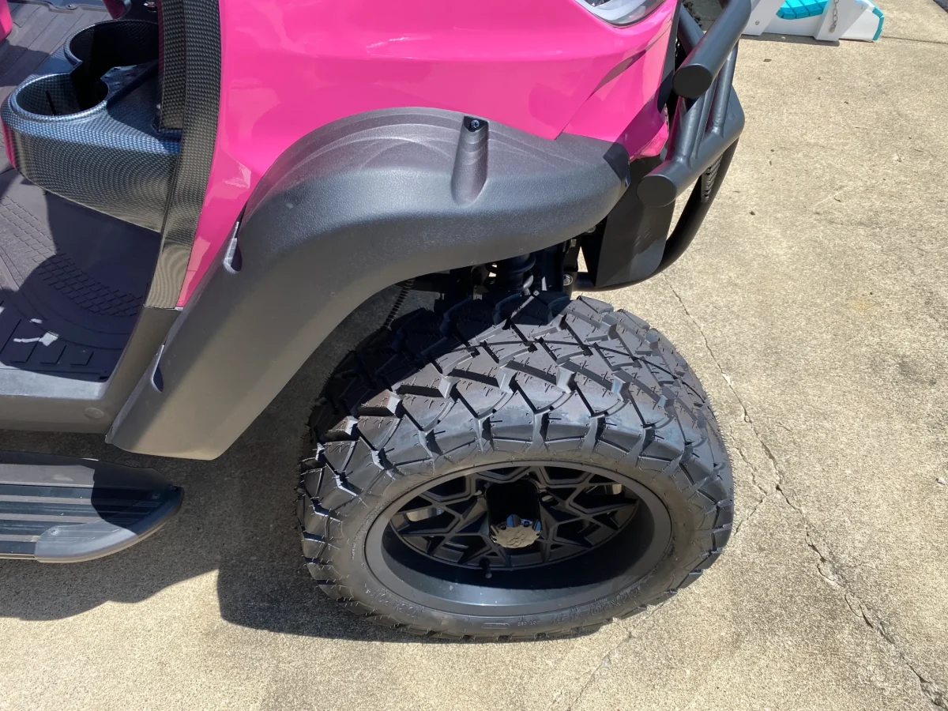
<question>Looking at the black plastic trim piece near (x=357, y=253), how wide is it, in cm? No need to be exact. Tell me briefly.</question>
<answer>20 cm, roughly.</answer>
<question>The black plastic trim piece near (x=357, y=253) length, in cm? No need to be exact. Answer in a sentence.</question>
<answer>I'd guess 68 cm.</answer>
